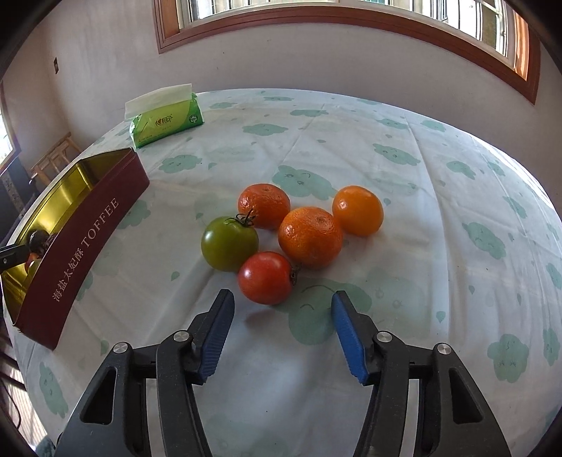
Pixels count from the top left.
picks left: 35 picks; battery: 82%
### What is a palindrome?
A palindrome is a word or phrase that reads the same forwards and backwards.

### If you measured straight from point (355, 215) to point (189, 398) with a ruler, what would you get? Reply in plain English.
The Euclidean distance from point (355, 215) to point (189, 398) measures 14.0 centimeters.

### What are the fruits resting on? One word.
Table

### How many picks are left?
35 picks

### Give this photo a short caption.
A two-fingered gripper reaches toward a cluster of colorful round fruits on a pale, patterned tablecloth.

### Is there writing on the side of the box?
Yes, there is.

